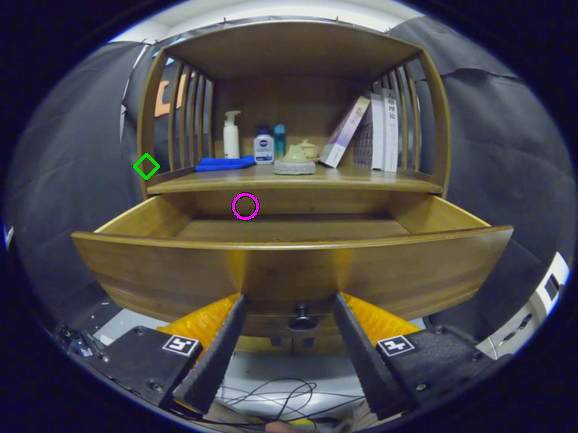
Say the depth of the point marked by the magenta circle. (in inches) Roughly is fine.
Around 18 inches
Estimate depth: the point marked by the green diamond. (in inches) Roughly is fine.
Around 10 inches
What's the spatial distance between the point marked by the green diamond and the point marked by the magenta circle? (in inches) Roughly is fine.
Around 10 inches
